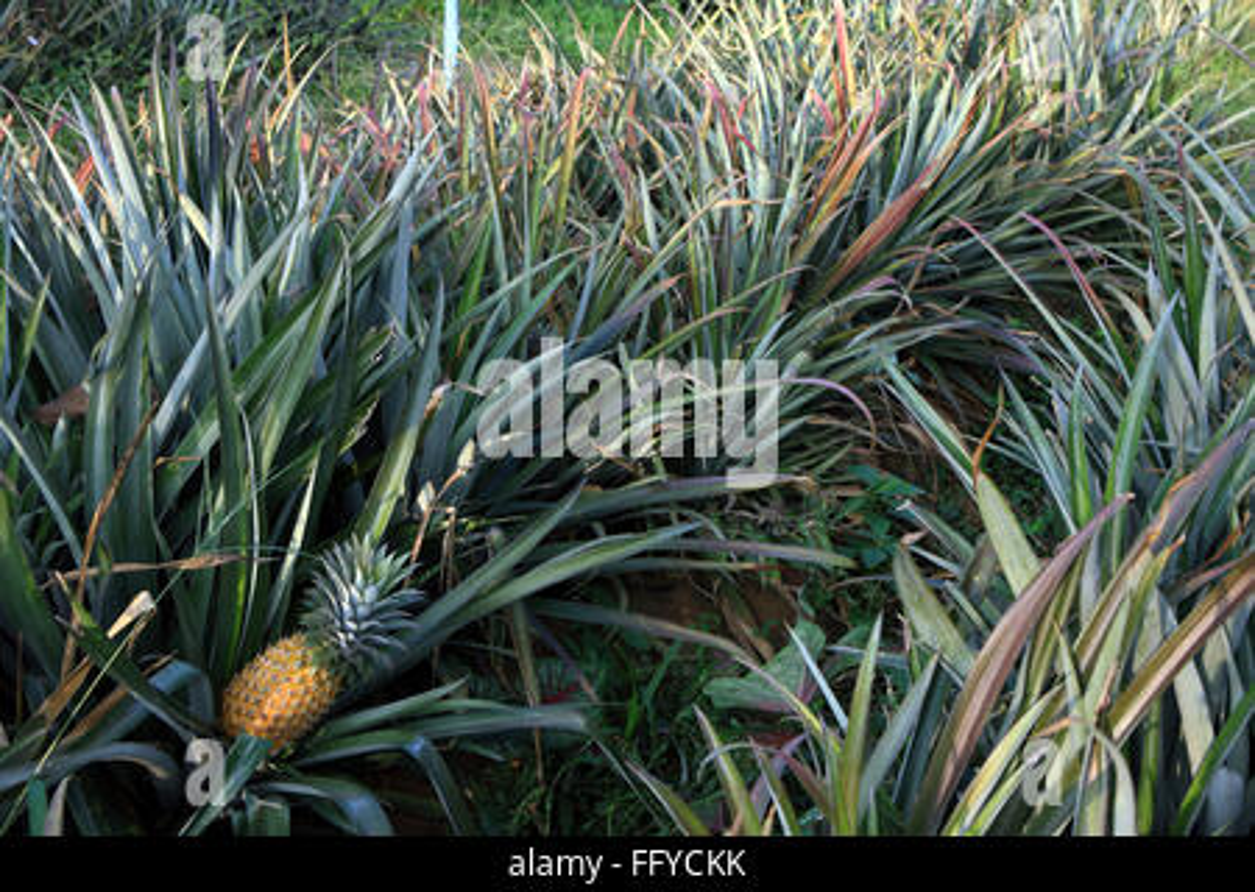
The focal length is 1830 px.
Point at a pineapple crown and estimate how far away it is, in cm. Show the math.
Pixel: (358, 606)
Opposite edges: (350, 675), (369, 542)
Apparent size = √((369 − 350)² + (675 − 542)²) = 134 px
Real size ≈ 15.9 cm
Depth = focal length × real size / apparent size = 1830 × 15.9 / 134 = 217.1 cm
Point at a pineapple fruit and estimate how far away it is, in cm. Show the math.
Pixel: (322, 648)
Opposite edges: (238, 734), (400, 558)
Apparent size = √((400 − 238)² + (734 − 558)²) = 239 px
Real size ≈ 28.0 cm
Depth = focal length × real size / apparent size = 1830 × 28.0 / 239 = 214.4 cm
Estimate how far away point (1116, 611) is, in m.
2.043
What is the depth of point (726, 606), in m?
2.742
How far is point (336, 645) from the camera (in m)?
2.157
